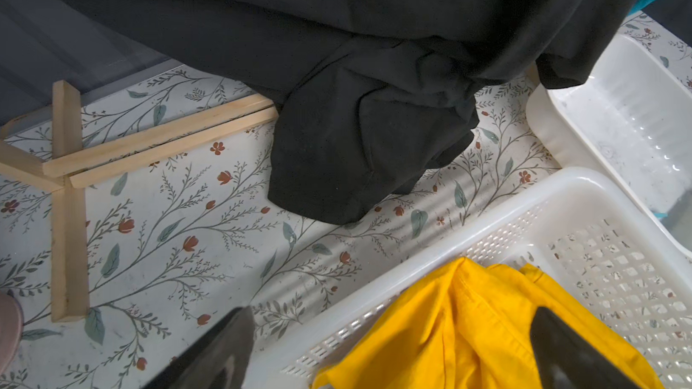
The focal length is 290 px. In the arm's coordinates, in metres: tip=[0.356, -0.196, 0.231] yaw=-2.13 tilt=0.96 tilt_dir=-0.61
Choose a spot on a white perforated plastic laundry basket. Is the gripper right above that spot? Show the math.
White perforated plastic laundry basket: at (571, 226)
Going straight down, the gripper lands at: (377, 322)
Gap right in the image ≈ 0.189 m
Gap up in the image ≈ 0.076 m
Image right, in the arm's axes = (cos(yaw), sin(yaw)) = (cos(-2.13), sin(-2.13)) = (-0.531, -0.848)
Image up, in the arm's axes = (-sin(yaw), cos(yaw)) = (0.848, -0.531)
Move = gap right × image right + gap up × image up = 0.189 × (-0.531, -0.848) + 0.076 × (0.848, -0.531) = (-0.036, -0.201) m
New position = tip + move = (0.356, -0.196) + (-0.036, -0.201) = (0.320, -0.397) m
Length of the move = √((-0.036)² + (-0.201)²) = 0.204 m
Lined up (within 0.02 m)? 0.204 ≥ 0.02, so no
